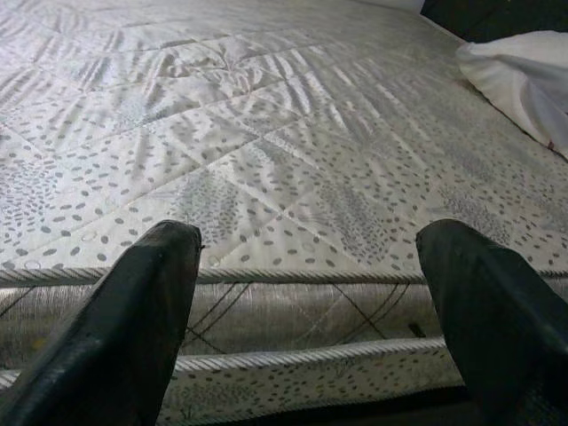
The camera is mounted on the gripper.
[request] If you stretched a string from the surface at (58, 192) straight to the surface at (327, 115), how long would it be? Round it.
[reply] 36 cm
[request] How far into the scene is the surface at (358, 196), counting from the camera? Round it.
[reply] 39 cm
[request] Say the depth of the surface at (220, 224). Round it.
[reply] 31 cm
